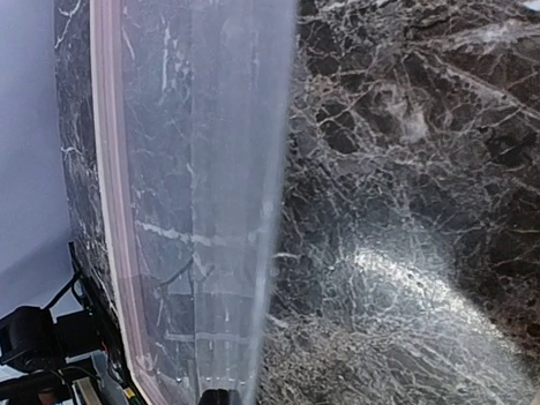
[request] Depth reading at the spot at (158, 358), in centimeters?
[reply] 33.3cm
[request] Camera-to-spot at (34, 340) range, in centimeters?
[reply] 42.1cm
[request] Which one is deeper in the image, the spot at (68, 77) or the spot at (436, 245)?
[reply] the spot at (68, 77)
[request] From where this photo was taken, how far away is the spot at (4, 372), in centimeters?
[reply] 40.9cm
